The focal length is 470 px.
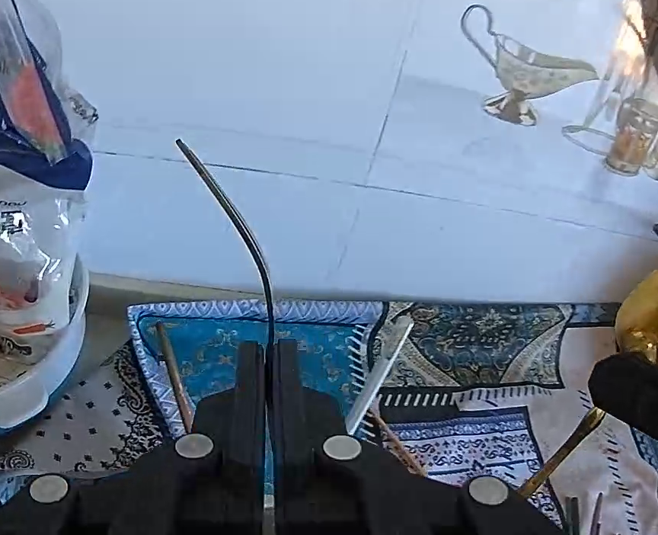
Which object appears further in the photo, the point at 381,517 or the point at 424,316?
the point at 424,316

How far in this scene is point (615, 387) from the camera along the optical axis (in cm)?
12.4

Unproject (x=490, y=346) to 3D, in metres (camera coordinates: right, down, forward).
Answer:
(0.179, 0.088, 0.492)

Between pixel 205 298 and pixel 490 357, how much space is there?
31.1 cm

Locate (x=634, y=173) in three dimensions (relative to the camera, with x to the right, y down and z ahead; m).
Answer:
(0.302, -0.084, 0.380)

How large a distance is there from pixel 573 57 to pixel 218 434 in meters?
0.359

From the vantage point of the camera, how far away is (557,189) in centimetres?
38.4

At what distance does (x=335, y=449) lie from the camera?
81mm

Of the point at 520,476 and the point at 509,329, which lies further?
the point at 509,329

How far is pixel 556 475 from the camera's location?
396 mm

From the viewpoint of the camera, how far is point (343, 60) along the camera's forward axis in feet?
0.958

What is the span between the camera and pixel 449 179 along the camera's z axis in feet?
1.201

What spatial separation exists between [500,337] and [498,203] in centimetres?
16.7

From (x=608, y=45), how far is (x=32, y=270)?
445 millimetres

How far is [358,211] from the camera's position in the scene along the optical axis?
37.8 cm

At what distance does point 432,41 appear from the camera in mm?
288

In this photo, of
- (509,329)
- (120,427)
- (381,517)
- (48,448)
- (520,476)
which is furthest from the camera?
(509,329)

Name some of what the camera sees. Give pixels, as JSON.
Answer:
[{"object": "fork", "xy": [228, 211]}]
